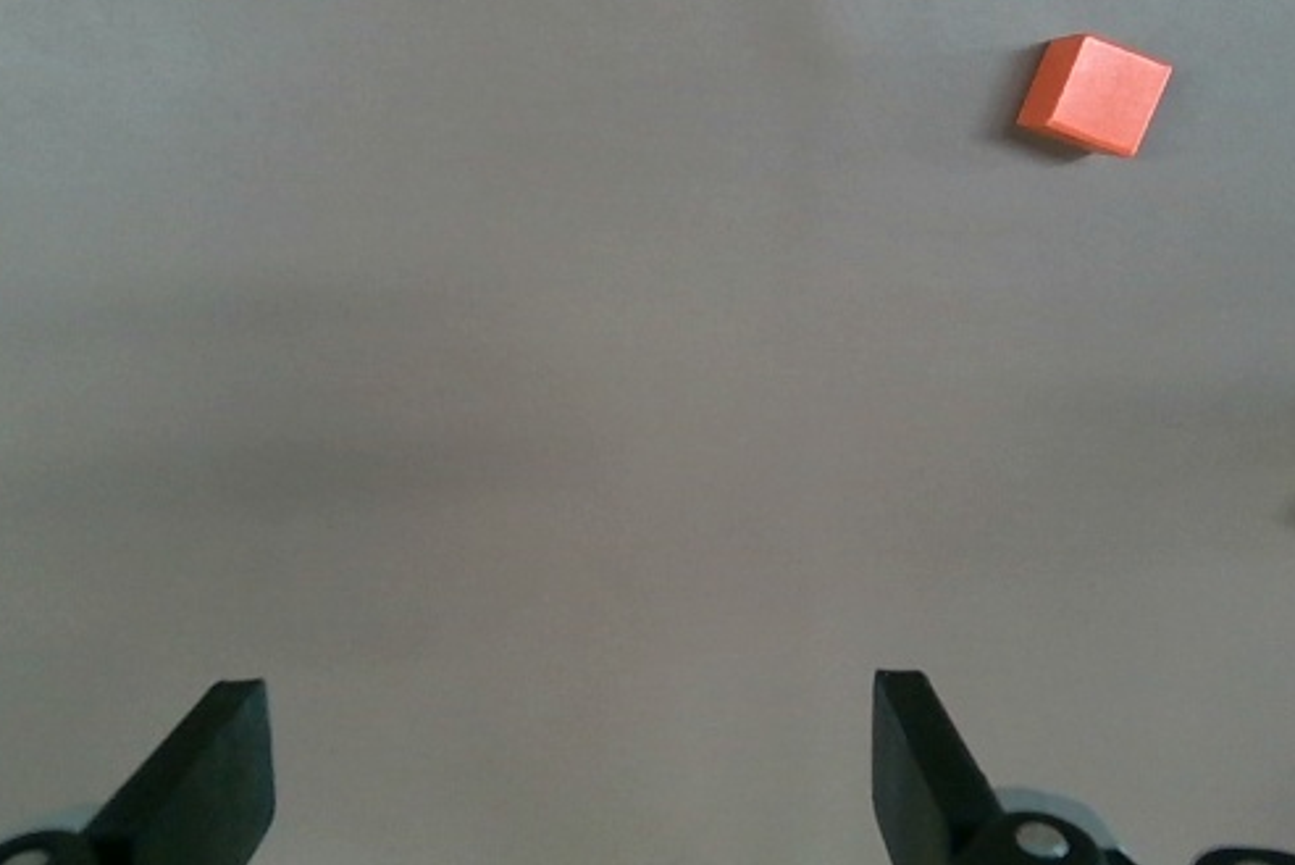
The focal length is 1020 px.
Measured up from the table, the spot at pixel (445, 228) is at 0.0 cm.
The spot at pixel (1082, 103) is 4.1 cm above the table.
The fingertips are 42.1 cm off the table.
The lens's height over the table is 56.9 cm.
